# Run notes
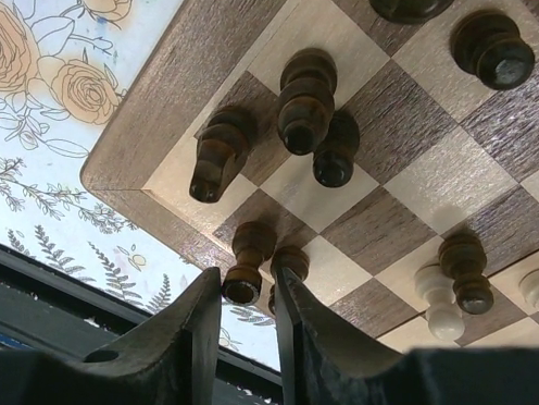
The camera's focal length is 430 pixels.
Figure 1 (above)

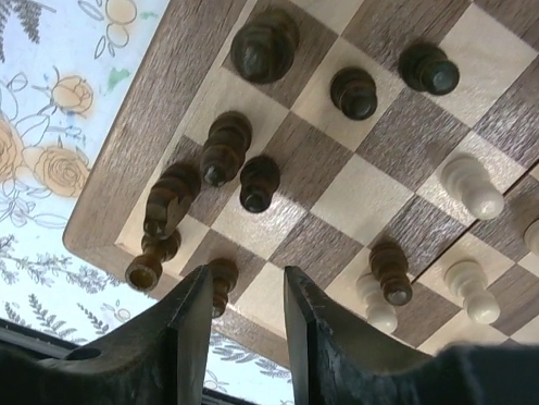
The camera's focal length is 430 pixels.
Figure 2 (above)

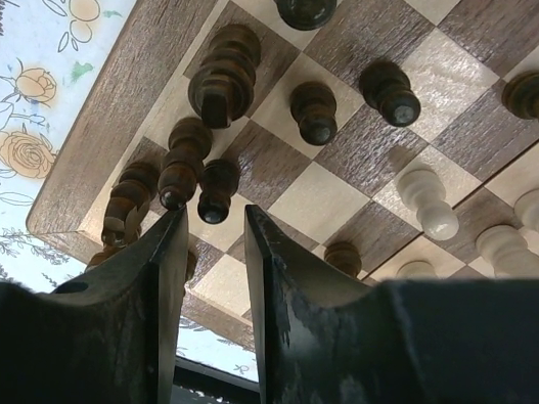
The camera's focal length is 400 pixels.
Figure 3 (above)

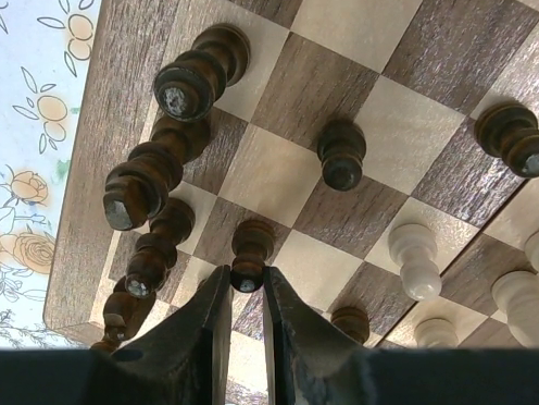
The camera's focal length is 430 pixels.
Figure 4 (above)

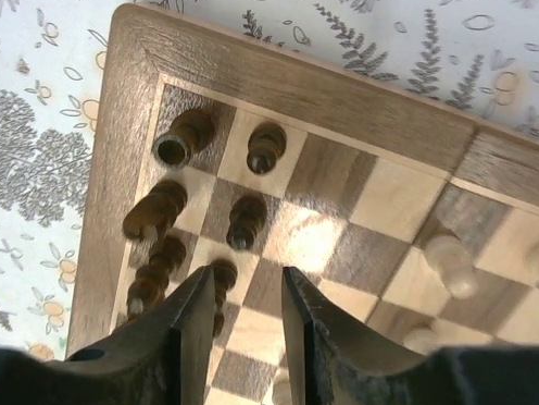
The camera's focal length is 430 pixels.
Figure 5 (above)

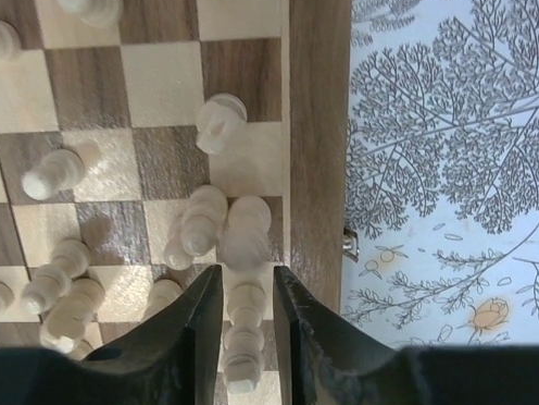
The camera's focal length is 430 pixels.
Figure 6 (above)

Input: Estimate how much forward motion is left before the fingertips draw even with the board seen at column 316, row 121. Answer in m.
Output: 0.056 meters.
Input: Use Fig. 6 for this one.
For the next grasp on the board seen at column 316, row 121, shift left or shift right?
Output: Right.
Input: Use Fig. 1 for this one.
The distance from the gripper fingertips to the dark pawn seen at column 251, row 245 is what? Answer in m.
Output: 0.016 meters.
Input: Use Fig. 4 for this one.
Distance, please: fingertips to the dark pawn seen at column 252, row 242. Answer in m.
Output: 0.015 meters.
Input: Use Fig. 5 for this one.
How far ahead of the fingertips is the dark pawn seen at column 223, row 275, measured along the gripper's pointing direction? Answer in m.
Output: 0.026 meters.
